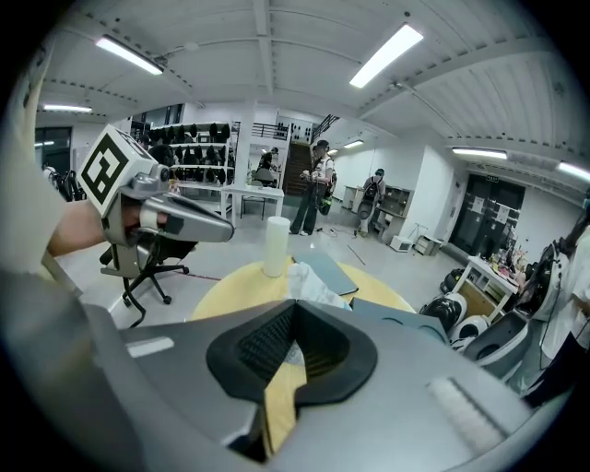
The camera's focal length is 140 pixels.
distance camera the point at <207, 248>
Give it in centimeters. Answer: 164.2
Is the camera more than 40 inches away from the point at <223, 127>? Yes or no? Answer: Yes.
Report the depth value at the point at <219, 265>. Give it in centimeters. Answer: 140.6
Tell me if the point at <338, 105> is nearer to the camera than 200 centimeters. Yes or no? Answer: No.
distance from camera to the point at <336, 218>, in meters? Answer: 3.653
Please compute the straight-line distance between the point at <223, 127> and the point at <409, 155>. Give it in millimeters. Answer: 3969
